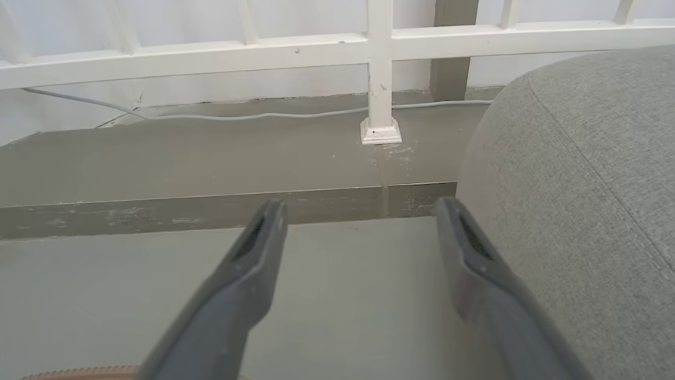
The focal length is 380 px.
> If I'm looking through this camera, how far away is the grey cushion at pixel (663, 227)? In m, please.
0.177 meters
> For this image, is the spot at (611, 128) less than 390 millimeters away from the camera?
yep
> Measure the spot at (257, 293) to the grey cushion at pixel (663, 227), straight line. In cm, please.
20.0 centimeters
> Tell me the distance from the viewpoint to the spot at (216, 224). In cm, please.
64.4 centimeters
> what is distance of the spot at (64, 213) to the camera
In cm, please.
63.1 centimeters
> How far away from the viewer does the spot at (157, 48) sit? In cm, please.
60.6 centimeters
